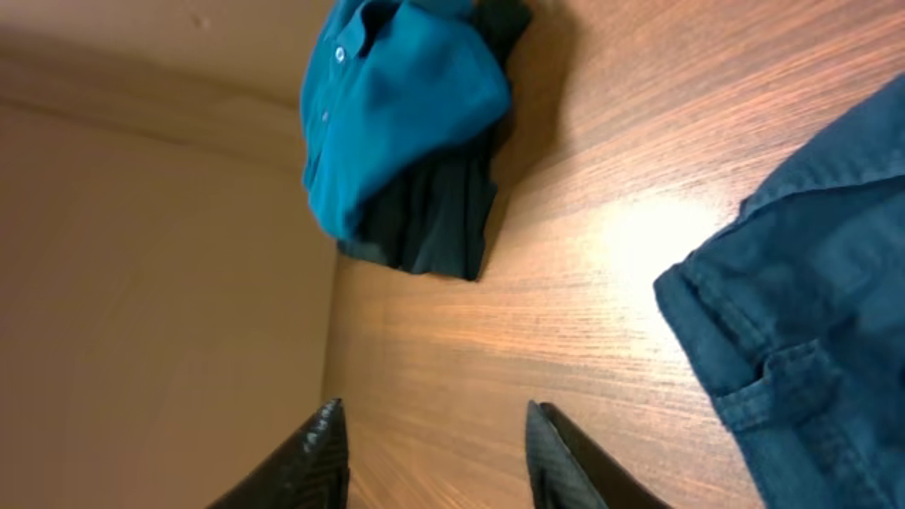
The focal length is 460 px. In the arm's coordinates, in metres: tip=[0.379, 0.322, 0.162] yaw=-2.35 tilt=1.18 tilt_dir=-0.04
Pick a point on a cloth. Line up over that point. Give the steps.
Cloth: pixel (818, 430)
Spot straight below the gripper: (796, 415)
Error right in the picture ≈ 0.005 m
Error up in the picture ≈ -0.005 m
Picture right, in the arm's axes = (cos(yaw), sin(yaw)) = (cos(-2.35), sin(-2.35)) = (-0.703, -0.711)
Picture up, in the arm's axes = (-sin(yaw), cos(yaw)) = (0.711, -0.703)
Move = error right × picture right + error up × picture up = 0.005 × (-0.703, -0.711) + (-0.005) × (0.711, -0.703) = (-0.007, 0.000) m
Goal = tip + move = (0.379, 0.322) + (-0.007, 0.000) = (0.372, 0.322) m
Distance to move = √((-0.007)² + 0.000²) = 0.007 m
Lined up before the move (within 0.02 m)? 0.007 < 0.02, so yes
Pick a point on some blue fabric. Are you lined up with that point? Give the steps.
Blue fabric: pixel (406, 86)
Spot straight below the gripper: (796, 415)
Error right in the picture ≈ -0.179 m
Error up in the picture ≈ 0.232 m
Picture right, in the arm's axes = (cos(yaw), sin(yaw)) = (cos(-2.35), sin(-2.35)) = (-0.703, -0.711)
Picture up, in the arm's axes = (-sin(yaw), cos(yaw)) = (0.711, -0.703)
Move = error right × picture right + error up × picture up = -0.179 × (-0.703, -0.711) + 0.232 × (0.711, -0.703) = (0.291, -0.036) m
Goal = tip + move = (0.379, 0.322) + (0.291, -0.036) = (0.670, 0.286) m
Distance to move = √(0.291² + (-0.036)²) = 0.293 m
Lined up (within 0.02 m)? 0.293 ≥ 0.02, so no
